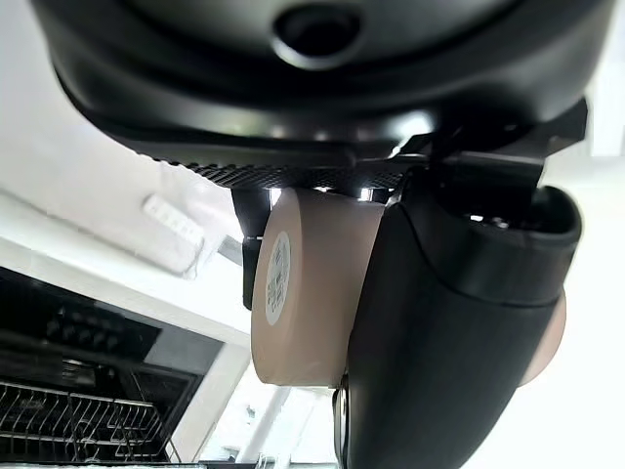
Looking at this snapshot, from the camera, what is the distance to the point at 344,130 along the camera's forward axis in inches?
2.10

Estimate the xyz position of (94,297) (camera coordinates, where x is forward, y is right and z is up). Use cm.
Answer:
(51.5, -40.7, -8.9)

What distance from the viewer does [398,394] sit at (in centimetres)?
6.6

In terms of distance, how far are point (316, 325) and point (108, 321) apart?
0.63 metres

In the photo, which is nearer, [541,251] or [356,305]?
[541,251]

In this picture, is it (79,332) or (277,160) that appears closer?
(277,160)

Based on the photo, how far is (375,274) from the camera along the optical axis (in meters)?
0.07

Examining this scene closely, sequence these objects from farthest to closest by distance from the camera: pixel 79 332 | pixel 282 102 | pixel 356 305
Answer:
pixel 79 332
pixel 356 305
pixel 282 102

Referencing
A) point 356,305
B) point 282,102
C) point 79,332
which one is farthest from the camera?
point 79,332

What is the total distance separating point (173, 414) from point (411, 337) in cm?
79.0

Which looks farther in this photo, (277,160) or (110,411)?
(110,411)

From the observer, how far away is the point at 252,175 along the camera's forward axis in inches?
3.46

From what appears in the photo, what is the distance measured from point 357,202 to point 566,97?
58 millimetres

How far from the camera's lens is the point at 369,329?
7.1 cm

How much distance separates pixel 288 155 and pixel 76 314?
0.64m

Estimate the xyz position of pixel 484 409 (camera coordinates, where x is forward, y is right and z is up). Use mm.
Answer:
(62, 33, -34)

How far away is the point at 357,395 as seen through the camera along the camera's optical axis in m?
0.07

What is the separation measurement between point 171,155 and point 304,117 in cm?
3.2

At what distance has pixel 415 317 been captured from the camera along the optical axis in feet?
0.19

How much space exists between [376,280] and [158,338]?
67.9cm

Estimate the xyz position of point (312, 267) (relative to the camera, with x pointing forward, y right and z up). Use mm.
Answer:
(81, -4, -6)

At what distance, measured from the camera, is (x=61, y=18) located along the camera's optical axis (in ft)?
0.14

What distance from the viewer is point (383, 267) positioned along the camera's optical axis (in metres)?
0.07
